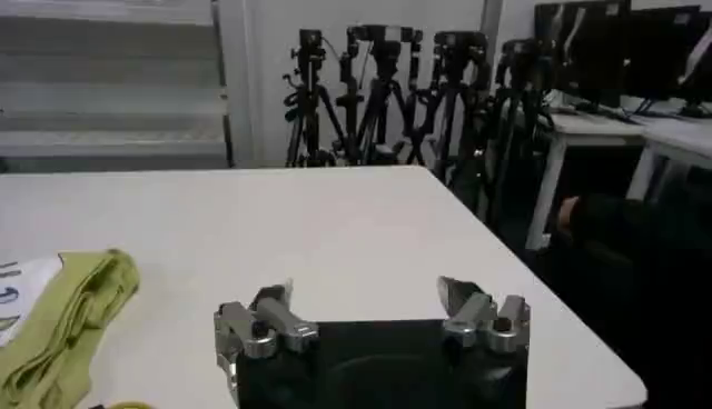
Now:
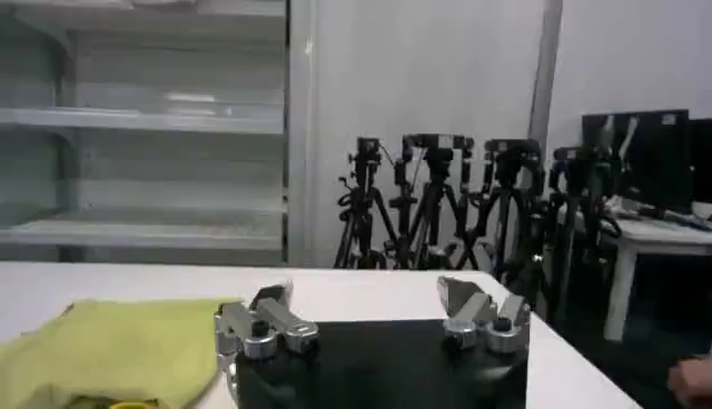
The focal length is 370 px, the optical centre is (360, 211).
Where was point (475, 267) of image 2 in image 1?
[422, 164]
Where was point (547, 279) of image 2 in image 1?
[489, 175]
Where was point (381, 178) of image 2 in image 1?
[326, 74]
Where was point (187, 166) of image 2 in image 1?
[110, 64]
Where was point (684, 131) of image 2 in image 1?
[624, 23]
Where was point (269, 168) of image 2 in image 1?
[206, 65]
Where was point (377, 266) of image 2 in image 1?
[327, 165]
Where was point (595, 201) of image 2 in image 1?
[537, 96]
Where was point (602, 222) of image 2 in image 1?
[538, 117]
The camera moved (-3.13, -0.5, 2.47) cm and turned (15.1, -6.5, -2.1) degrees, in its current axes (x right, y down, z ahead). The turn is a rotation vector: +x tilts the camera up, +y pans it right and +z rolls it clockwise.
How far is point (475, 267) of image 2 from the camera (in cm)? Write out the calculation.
Same point in image 1: (422, 164)
Lens distortion: small
Corrected for the turn = (422, 164) rotated by (-15.1, 6.5, 2.1) degrees = (467, 265)
Parallax in x = 467 − 475 = -8 px, too small to triangulate
Depth ≈ 140.9 cm
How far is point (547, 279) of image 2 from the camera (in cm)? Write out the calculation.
Same point in image 1: (489, 175)
Lens distortion: small
Corrected for the turn = (489, 175) rotated by (-15.1, 6.5, 2.1) degrees = (540, 280)
Parallax in x = 540 − 547 = -7 px, too small to triangulate
Depth ≈ 138.2 cm
